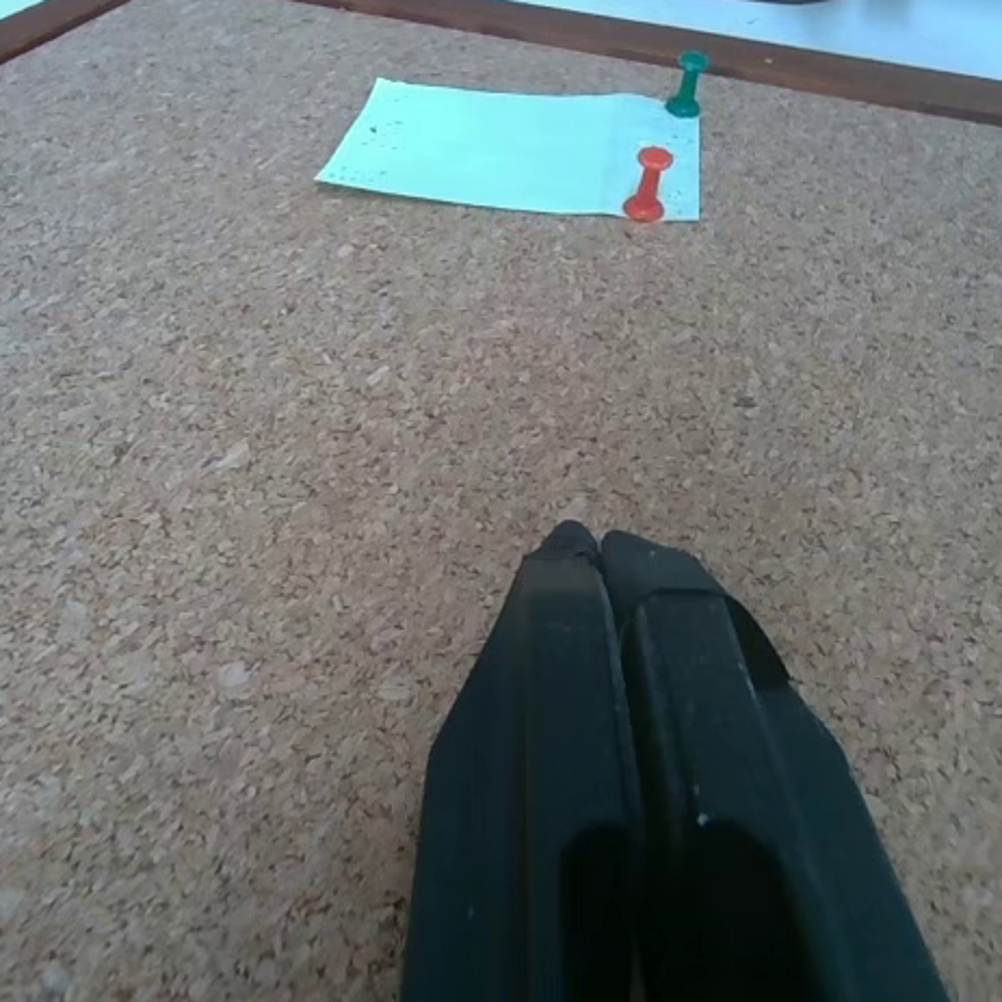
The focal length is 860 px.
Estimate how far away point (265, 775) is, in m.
0.092
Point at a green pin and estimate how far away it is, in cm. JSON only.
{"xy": [689, 83], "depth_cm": 19.0}
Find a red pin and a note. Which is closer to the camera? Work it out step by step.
Red pin: pixel (645, 185), depth ≈ 16.1 cm
Note: pixel (509, 150), depth ≈ 18.1 cm
Comparison: 16.1 < 18.1
Answer: red pin
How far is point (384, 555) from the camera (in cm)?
11.1
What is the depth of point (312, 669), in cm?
10.0
